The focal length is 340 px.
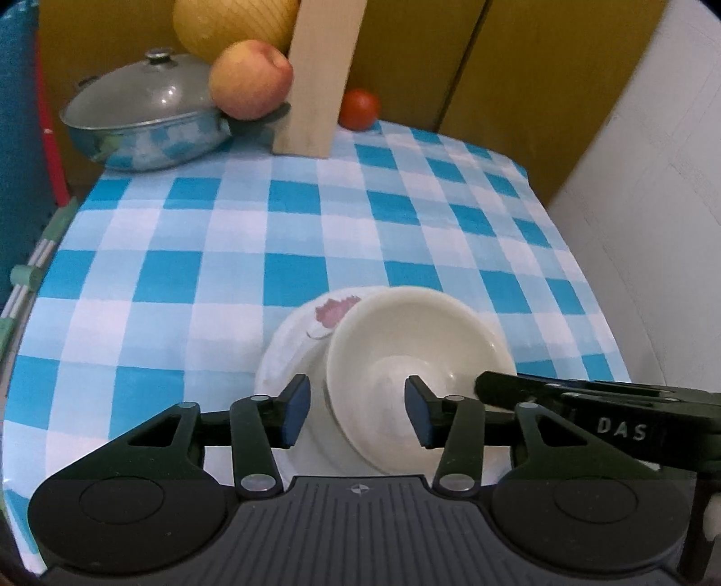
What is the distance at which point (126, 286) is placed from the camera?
0.765 feet

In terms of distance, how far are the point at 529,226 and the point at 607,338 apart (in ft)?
0.656

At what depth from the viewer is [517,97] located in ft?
1.566

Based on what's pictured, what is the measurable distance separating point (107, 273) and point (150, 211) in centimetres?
8.3

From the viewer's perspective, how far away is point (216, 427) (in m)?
0.091

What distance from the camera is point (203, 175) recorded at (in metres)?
0.331

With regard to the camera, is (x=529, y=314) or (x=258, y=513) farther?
(x=529, y=314)

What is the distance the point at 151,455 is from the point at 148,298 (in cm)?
21.4

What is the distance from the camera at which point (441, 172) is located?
1.503ft

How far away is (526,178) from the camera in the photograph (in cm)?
57.5

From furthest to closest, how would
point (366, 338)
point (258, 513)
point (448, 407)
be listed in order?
point (366, 338) → point (448, 407) → point (258, 513)

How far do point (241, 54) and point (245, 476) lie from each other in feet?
1.015

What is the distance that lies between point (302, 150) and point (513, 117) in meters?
0.416

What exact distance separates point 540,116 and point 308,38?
0.472m

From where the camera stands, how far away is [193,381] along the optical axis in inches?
8.28

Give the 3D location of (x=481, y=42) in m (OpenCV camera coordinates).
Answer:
(0.201, -0.424, 0.393)

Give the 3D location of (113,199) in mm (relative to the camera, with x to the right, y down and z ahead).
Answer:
(-262, -112, 278)

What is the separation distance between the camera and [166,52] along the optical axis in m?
0.263

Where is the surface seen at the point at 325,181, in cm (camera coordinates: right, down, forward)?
(-3.8, -14.2, 37.1)

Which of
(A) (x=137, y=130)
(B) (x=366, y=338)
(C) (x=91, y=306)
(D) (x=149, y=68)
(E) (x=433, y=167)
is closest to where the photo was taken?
(B) (x=366, y=338)

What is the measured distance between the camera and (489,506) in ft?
0.170

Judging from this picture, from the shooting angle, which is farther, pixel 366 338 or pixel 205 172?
pixel 205 172
